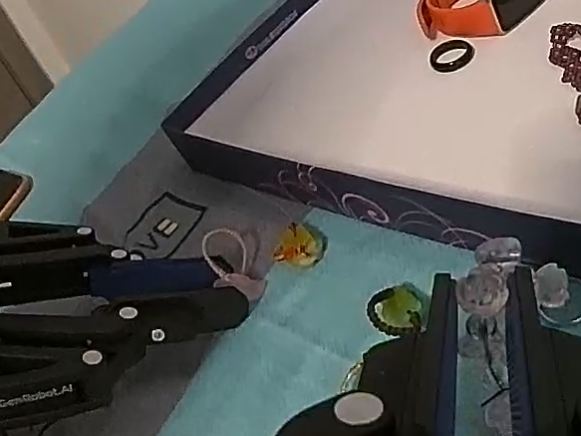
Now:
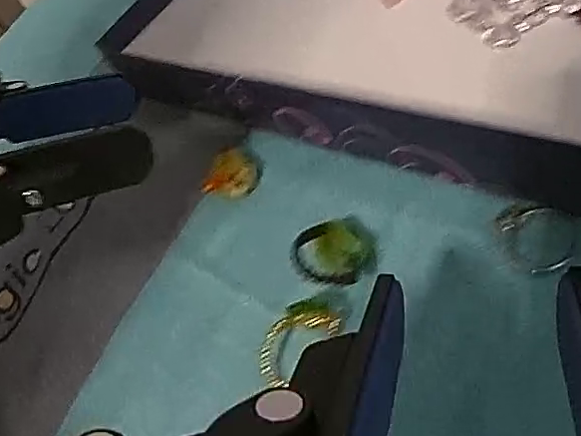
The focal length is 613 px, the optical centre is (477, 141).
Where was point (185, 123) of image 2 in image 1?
[253, 201]
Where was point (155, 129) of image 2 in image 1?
[224, 203]
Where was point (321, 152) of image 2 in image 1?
[378, 229]
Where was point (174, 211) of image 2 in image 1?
[246, 275]
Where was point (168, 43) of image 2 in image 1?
[231, 128]
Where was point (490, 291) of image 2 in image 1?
hidden
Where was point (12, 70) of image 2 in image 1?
[59, 136]
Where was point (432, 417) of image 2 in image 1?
[481, 435]
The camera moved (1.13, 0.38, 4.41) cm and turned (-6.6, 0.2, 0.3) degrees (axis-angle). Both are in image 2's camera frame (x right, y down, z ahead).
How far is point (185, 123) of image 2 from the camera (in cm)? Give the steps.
In image 1: (253, 201)
Lens distortion: too large to triangulate
Estimated depth ≈ 23.3 cm
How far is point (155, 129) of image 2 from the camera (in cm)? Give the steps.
In image 1: (224, 203)
Lens distortion: too large to triangulate
Estimated depth ≈ 23.9 cm
